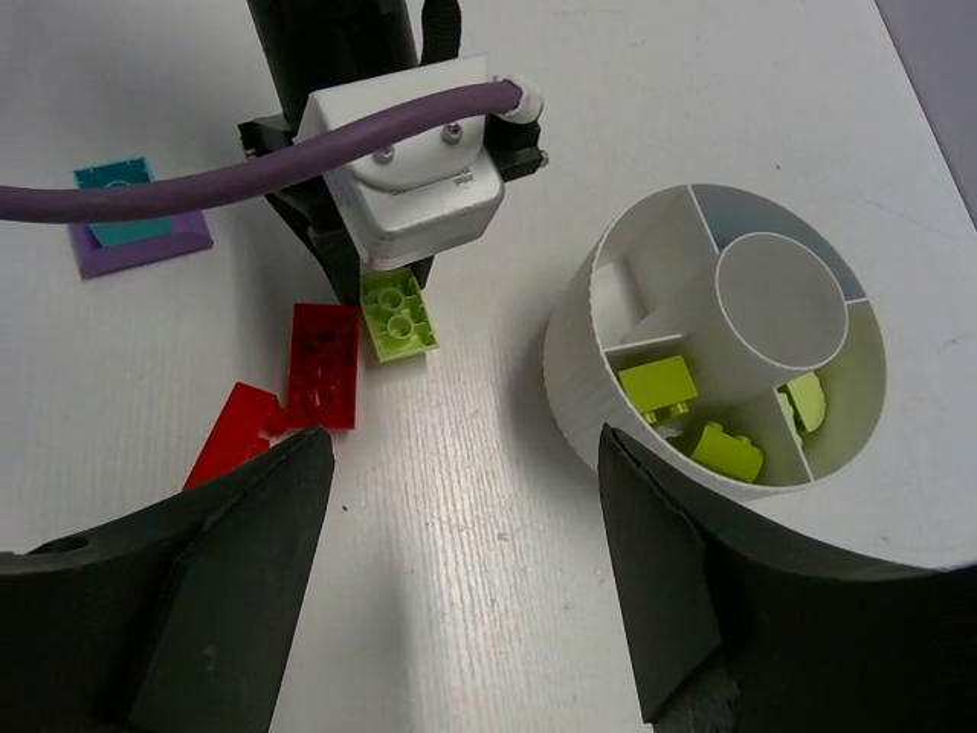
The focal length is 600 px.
<question>What's the distance between the gripper's fingertips and the dish located at x=573, y=367, in cm? Just the number.</question>
<answer>12.8</answer>
